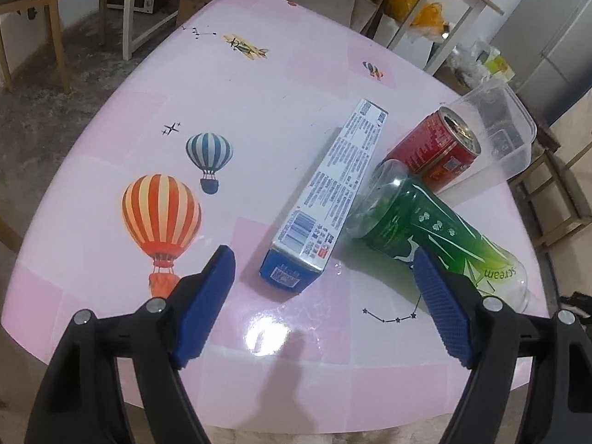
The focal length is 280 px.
1. Does the red can @ 434,150 fall inside the right half of the frame?
yes
2. With a gradient filter shading the lower part of the frame, which of the red can @ 434,150 or the green bottle @ 434,233 receives heavier shading?
the green bottle
